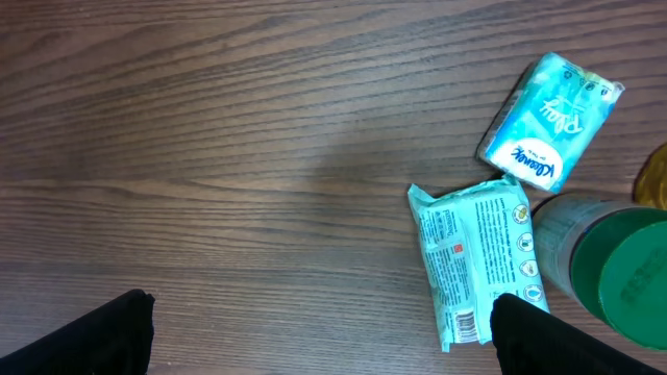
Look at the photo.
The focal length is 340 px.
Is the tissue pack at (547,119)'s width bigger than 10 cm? Nope.
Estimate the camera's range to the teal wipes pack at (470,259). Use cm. About 22.5 cm.
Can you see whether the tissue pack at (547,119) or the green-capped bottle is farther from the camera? The tissue pack.
